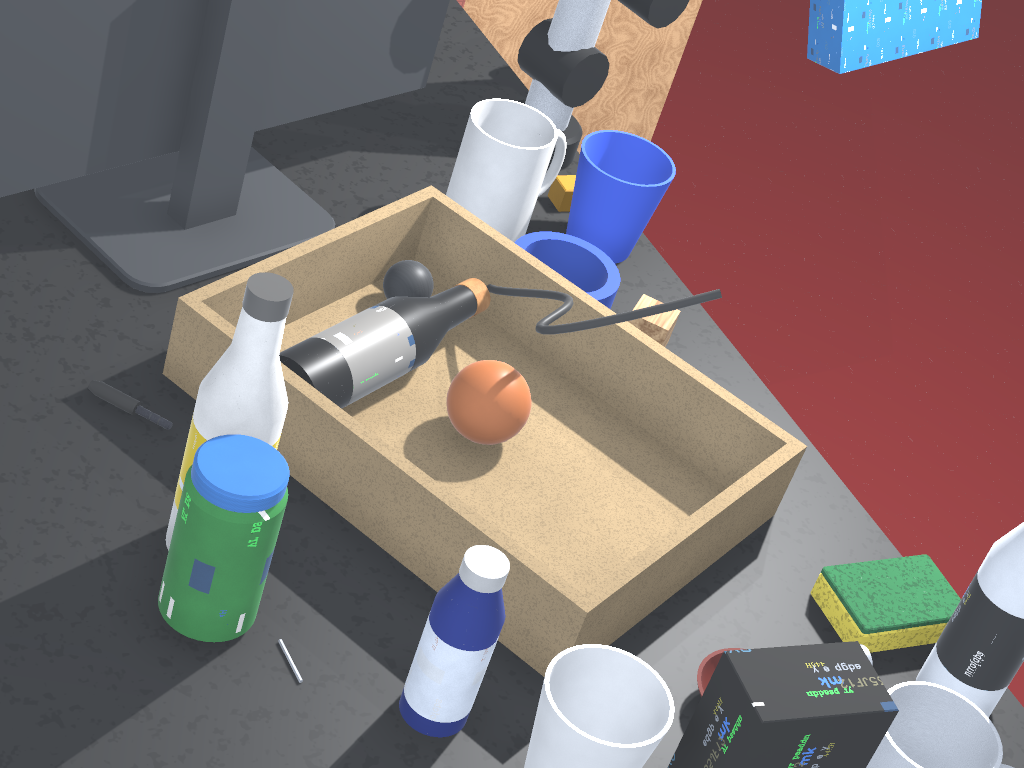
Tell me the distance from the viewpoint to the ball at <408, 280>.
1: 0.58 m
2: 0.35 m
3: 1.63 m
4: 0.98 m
3
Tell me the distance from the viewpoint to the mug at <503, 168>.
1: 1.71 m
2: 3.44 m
1
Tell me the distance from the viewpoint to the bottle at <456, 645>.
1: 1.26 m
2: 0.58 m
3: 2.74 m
1
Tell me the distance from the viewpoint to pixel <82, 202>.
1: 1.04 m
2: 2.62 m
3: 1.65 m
3
